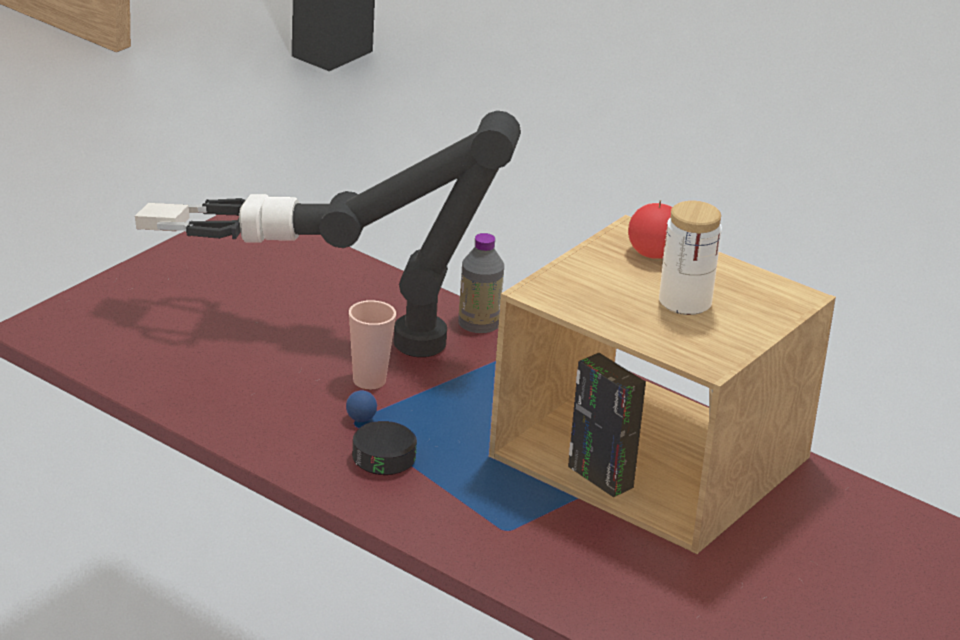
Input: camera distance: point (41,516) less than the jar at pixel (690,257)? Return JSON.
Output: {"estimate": false}
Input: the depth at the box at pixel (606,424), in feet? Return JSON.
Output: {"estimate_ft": 9.6}
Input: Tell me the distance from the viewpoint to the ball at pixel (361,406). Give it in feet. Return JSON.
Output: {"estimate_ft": 10.1}
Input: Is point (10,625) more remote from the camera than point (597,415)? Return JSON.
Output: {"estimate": true}
